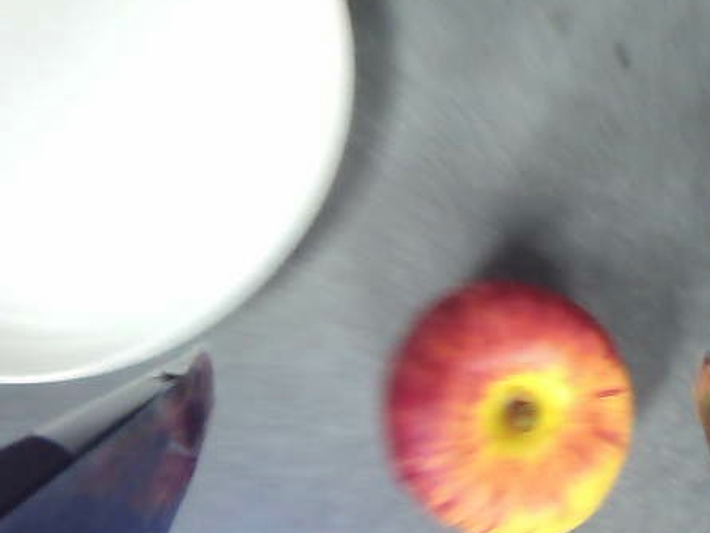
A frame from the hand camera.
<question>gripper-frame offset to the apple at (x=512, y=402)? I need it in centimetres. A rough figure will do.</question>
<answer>Right by 1 centimetre, down by 3 centimetres and forward by 4 centimetres.</answer>
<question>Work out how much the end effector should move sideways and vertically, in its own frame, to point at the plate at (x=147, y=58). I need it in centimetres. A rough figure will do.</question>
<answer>To center the plate at (x=147, y=58) on the tool axis, the gripper moves 11 centimetres to the left and 4 centimetres up.</answer>
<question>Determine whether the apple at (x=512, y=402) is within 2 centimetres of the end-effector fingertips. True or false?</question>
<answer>False.</answer>
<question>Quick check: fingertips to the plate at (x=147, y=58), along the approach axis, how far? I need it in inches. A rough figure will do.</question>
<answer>About 6 inches.</answer>
